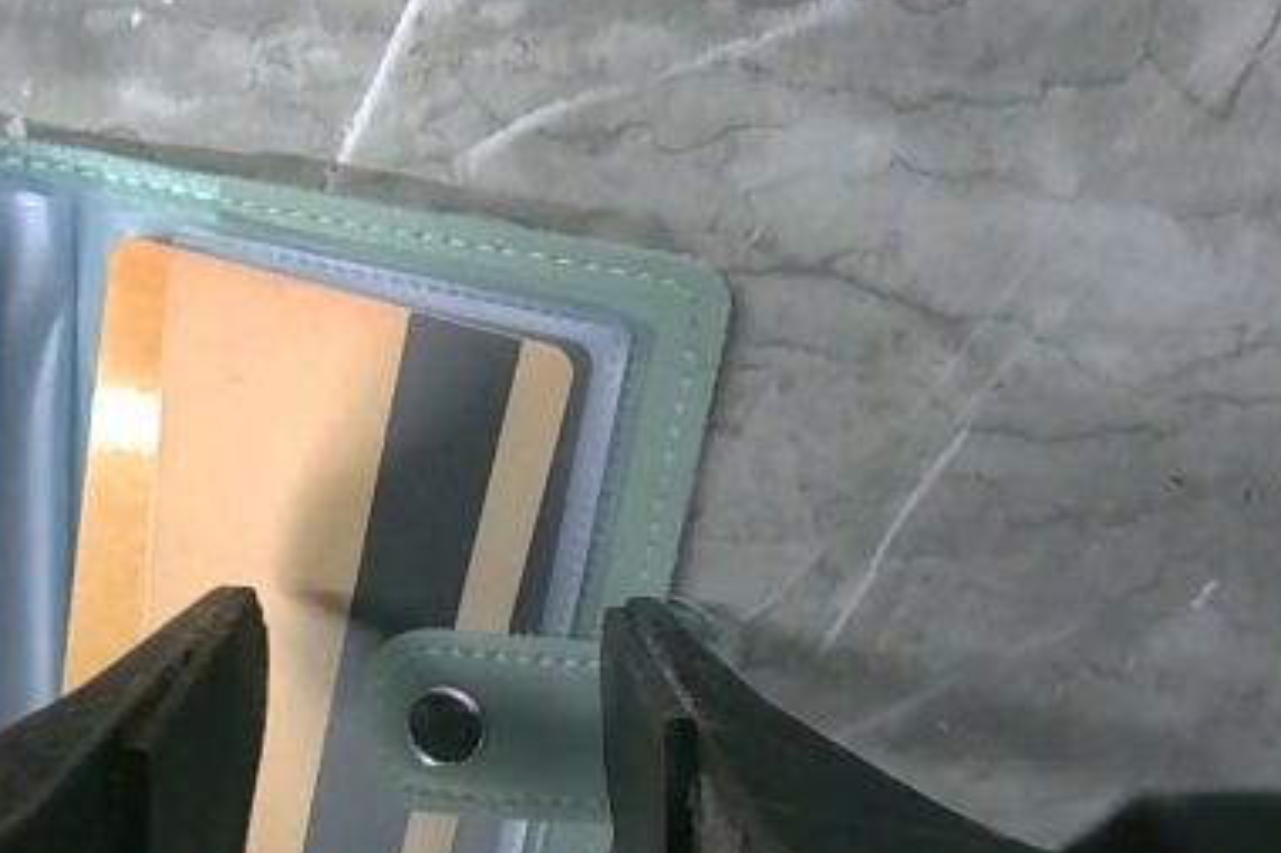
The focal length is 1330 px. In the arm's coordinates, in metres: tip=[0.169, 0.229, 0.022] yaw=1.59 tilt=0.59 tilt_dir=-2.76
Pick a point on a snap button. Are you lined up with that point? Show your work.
Snap button: at (446, 723)
Where the gripper would land: (482, 564)
Gap right in the picture: about -0.004 m
Gap up in the picture: about -0.021 m
Picture right, in the arm's axes = (cos(yaw), sin(yaw)) = (cos(1.59), sin(1.59)) = (-0.019, 1.000)
Picture up, in the arm's axes = (-sin(yaw), cos(yaw)) = (-1.000, -0.019)
Move = gap right * picture right + gap up * picture up = -0.004 * (-0.019, 1.000) + (-0.021) * (-1.000, -0.019) = (0.021, -0.004) m
New position = tip + move = (0.169, 0.229) + (0.021, -0.004) = (0.190, 0.225) m
Distance to move = sqrt(0.021^2 + (-0.004)^2) = 0.021 m
Lined up (within 0.02 m)? 0.021 >= 0.02, so no
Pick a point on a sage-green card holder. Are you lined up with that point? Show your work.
Sage-green card holder: at (402, 419)
Where the gripper would land: (482, 564)
Gap right in the picture: about -0.010 m
Gap up in the picture: about 0.018 m
Picture right, in the arm's axes = (cos(yaw), sin(yaw)) = (cos(1.59), sin(1.59)) = (-0.019, 1.000)
Picture up, in the arm's axes = (-sin(yaw), cos(yaw)) = (-1.000, -0.019)
Move = gap right * picture right + gap up * picture up = -0.010 * (-0.019, 1.000) + 0.018 * (-1.000, -0.019) = (-0.018, -0.010) m
New position = tip + move = (0.169, 0.229) + (-0.018, -0.010) = (0.151, 0.219) m
Distance to move = sqrt((-0.018)^2 + (-0.010)^2) = 0.021 m
Lined up (within 0.02 m)? 0.021 >= 0.02, so no
